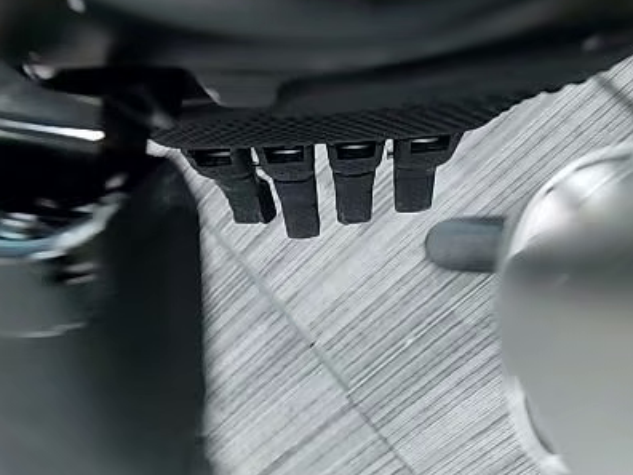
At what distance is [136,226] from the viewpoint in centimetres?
6.4

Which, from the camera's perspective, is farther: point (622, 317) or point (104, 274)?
point (622, 317)

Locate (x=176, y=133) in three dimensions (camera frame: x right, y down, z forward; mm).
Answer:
(-23, -17, 79)

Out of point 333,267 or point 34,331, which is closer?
point 34,331

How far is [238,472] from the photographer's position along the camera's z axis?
2.190 feet

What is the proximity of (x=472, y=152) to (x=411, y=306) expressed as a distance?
7.79 inches

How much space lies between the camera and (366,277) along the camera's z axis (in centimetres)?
61.4

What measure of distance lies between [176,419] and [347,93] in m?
0.06

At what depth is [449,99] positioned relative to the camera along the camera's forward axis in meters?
0.07

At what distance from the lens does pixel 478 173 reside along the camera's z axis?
58.5 cm

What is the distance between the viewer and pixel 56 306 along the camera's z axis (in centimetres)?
5.9

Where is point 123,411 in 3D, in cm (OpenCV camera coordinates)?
(-2.9, 2.6, 6.9)

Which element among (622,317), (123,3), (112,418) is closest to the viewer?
(123,3)

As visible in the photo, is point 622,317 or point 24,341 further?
point 622,317

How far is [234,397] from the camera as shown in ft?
2.19

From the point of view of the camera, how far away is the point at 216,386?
67.4 cm

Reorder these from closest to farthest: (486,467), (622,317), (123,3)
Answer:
1. (123,3)
2. (622,317)
3. (486,467)

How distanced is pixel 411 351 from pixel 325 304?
0.12 meters

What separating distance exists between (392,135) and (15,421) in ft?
0.25

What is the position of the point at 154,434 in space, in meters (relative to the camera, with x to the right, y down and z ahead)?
(-0.026, 0.031, 0.073)

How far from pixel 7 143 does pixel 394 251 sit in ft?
1.85

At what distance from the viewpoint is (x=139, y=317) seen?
6.7cm

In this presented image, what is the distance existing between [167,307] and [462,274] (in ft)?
1.81
